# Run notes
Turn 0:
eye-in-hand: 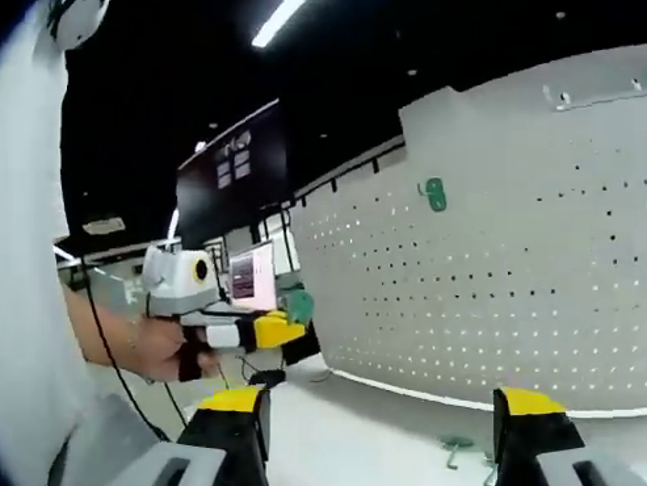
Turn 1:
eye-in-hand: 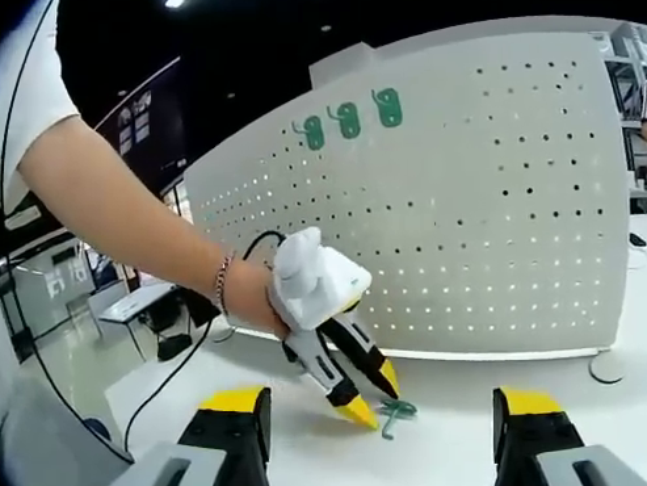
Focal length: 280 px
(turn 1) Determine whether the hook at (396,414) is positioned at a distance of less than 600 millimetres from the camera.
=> Yes
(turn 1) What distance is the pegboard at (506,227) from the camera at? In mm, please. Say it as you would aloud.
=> Two hundred thirty-five millimetres
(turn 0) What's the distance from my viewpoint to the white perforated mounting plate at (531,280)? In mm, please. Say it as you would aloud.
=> Two hundred forty-two millimetres
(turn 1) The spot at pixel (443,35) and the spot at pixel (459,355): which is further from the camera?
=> The spot at pixel (443,35)
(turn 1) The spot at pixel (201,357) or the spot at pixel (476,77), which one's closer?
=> The spot at pixel (476,77)
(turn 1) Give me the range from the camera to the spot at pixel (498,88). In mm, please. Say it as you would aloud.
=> Two hundred one millimetres
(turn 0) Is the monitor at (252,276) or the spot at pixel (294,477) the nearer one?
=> The spot at pixel (294,477)
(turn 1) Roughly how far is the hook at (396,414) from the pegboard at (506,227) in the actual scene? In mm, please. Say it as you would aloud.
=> Two hundred thirty millimetres
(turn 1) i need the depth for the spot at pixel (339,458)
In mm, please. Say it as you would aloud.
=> Two hundred thirteen millimetres
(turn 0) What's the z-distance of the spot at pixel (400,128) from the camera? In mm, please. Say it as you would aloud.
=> Three thousand four hundred nineteen millimetres
